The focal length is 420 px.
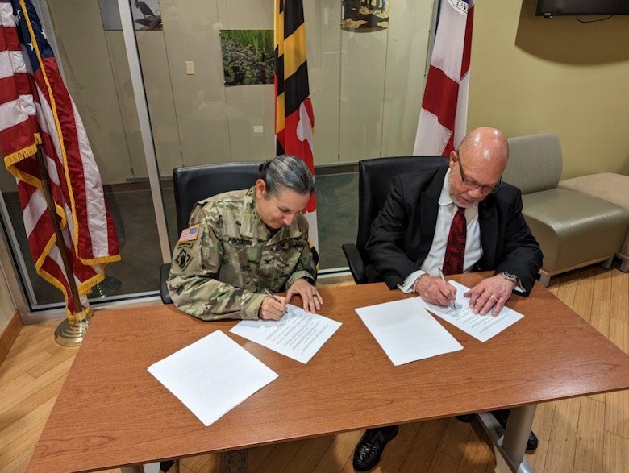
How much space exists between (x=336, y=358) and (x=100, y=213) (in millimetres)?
1588

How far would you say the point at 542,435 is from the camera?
71.0 inches

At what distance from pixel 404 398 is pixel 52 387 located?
1829 millimetres

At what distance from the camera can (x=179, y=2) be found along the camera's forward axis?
2.40 m

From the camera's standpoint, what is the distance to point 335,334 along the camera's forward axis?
48.1 inches

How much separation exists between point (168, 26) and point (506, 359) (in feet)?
8.04

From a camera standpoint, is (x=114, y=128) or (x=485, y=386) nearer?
(x=485, y=386)

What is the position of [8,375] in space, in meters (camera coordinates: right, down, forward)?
(-1.54, 0.70, 2.10)

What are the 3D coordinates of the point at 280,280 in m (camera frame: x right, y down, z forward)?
(-0.13, 0.17, 1.55)

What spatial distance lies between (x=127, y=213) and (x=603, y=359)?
2583 mm

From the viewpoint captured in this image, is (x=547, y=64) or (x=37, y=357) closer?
(x=37, y=357)

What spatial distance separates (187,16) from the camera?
2.45 meters

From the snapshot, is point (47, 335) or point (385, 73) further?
point (385, 73)

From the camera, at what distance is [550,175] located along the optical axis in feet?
10.2

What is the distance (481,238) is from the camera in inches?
64.8

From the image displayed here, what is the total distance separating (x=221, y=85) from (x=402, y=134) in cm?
131

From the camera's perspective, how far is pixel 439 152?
254 cm

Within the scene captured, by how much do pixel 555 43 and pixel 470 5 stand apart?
1192 millimetres

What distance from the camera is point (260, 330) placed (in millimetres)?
1230

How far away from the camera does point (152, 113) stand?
2521 mm

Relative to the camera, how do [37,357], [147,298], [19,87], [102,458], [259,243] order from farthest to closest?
1. [147,298]
2. [37,357]
3. [19,87]
4. [259,243]
5. [102,458]

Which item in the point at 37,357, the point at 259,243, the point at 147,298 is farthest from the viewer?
the point at 147,298

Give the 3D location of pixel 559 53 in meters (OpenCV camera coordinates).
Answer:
(1.80, -1.35, 3.07)
